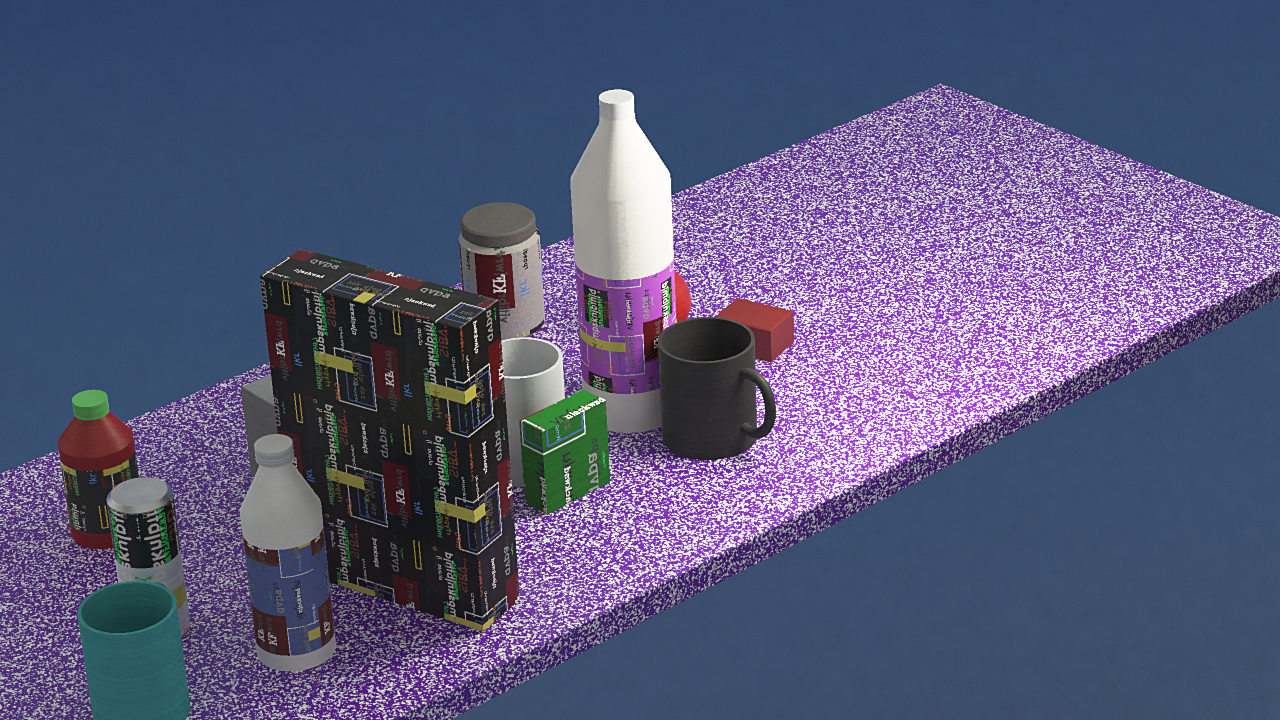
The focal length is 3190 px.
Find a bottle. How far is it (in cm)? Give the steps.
Pixel: (622, 265)
Edges: (615, 90), (634, 432)
Span in the image = √((634 − 615)² + (432 − 90)²) = 343 px
Actual span ≈ 31.9 cm
Depth = focal length × actual span ÷ span in the image = 3190 × 31.9 ÷ 343 = 296.7 cm
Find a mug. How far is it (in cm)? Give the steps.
Pixel: (711, 389)
Edges: (714, 317), (720, 458)
Span in the image = √((720 − 714)² + (458 − 317)²) = 141 px
Actual span ≈ 12.9 cm
Depth = focal length × actual span ÷ span in the image = 3190 × 12.9 ÷ 141 = 291.9 cm
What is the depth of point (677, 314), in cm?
299.1
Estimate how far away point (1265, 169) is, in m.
4.896
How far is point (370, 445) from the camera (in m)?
2.575
